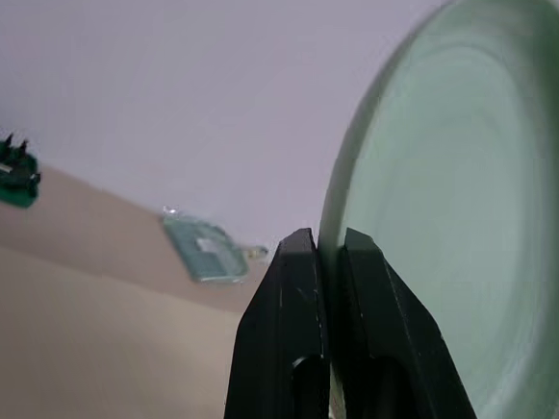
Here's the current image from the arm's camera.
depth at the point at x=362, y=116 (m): 0.09
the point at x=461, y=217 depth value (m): 0.15
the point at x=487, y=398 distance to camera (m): 0.16
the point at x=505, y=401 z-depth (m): 0.17
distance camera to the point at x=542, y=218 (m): 0.18
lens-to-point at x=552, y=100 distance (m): 0.16
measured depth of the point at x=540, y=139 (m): 0.17
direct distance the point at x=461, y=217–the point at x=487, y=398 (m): 0.08
